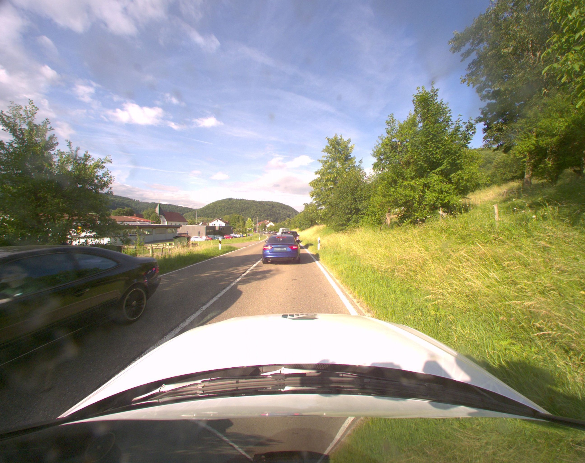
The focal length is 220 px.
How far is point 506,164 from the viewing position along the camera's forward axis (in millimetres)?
15533

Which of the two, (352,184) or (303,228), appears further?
(303,228)

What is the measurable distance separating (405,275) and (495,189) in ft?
72.2

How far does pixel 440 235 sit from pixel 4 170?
14424mm

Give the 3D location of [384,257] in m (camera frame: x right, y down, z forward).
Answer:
(3.49, 1.06, 8.72)

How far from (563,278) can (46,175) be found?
11583mm

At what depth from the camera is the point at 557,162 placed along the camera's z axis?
534 inches

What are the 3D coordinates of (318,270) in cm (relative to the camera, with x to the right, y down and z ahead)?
(87, 154, 859)

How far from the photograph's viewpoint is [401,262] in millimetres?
6750

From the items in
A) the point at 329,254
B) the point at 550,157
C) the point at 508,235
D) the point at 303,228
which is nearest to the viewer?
the point at 508,235

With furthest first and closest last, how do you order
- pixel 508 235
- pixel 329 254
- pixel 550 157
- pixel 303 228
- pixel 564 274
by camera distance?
1. pixel 303 228
2. pixel 550 157
3. pixel 329 254
4. pixel 508 235
5. pixel 564 274

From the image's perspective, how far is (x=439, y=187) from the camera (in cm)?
1040

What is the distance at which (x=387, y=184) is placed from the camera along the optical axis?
1207 centimetres

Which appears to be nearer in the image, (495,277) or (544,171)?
(495,277)

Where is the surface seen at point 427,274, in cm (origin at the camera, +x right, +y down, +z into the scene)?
(301, 101, 504)

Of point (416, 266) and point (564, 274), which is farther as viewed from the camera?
point (416, 266)

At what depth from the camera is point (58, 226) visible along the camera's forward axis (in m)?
6.45

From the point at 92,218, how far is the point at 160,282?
6114 millimetres

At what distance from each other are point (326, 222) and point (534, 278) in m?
31.4

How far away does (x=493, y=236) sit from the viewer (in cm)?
543

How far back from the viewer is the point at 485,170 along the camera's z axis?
469 inches

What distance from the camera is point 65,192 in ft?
22.3

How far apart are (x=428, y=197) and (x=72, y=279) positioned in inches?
476
